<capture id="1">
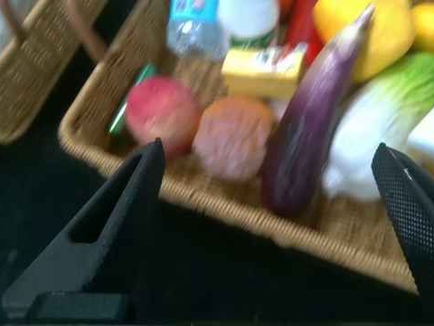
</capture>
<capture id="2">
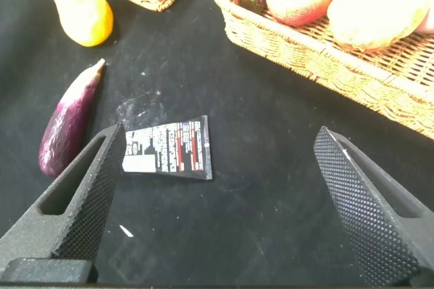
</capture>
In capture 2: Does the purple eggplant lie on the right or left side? left
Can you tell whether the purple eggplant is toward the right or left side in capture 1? right
